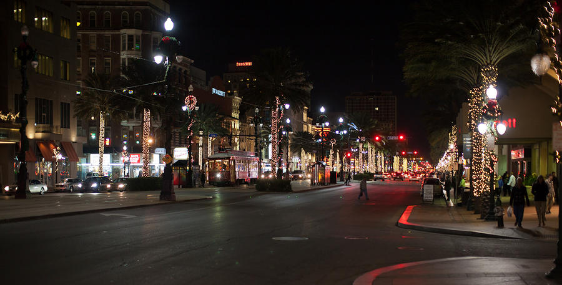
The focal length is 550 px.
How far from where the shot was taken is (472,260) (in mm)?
11977

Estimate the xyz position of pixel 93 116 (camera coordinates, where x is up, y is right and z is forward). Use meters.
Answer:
(3.02, -22.07, 64.50)

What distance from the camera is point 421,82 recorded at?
36062 millimetres

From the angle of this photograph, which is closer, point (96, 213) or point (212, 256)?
point (212, 256)

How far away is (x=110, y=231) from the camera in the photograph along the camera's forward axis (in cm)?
1684

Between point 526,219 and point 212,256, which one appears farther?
point 526,219

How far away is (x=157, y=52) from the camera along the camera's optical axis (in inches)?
1254

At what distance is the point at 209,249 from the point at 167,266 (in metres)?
2.49

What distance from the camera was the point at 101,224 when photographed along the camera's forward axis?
18.8 m

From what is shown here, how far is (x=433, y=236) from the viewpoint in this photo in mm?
17484

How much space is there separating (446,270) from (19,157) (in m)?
32.0

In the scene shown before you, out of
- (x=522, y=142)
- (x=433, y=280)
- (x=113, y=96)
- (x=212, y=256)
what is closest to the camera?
(x=433, y=280)

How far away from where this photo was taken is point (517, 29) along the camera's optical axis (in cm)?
2422

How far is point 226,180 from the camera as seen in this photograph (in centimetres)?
6284

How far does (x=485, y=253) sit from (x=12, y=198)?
3159 centimetres

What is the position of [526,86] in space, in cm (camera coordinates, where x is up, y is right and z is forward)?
(342, 1506, 3359)

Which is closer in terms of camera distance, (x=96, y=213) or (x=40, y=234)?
(x=40, y=234)

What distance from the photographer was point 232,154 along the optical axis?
63719 millimetres

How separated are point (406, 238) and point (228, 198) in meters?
23.3

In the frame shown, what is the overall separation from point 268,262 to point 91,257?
3799 mm

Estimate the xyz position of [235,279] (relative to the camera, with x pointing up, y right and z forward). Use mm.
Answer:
(-2463, -815, 9844)

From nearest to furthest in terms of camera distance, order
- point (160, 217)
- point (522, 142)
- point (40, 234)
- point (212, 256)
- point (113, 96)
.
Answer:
point (212, 256) → point (40, 234) → point (160, 217) → point (522, 142) → point (113, 96)

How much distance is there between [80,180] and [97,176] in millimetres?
1641
